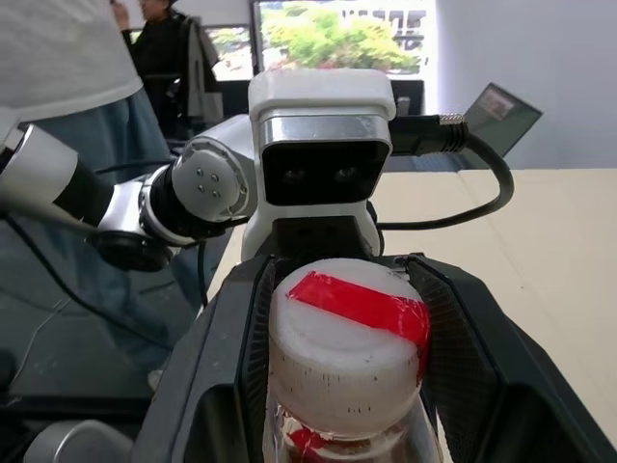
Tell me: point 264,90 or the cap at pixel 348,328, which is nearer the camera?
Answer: cap at pixel 348,328
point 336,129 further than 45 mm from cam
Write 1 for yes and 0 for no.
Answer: 1
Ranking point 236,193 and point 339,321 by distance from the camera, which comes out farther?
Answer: point 236,193
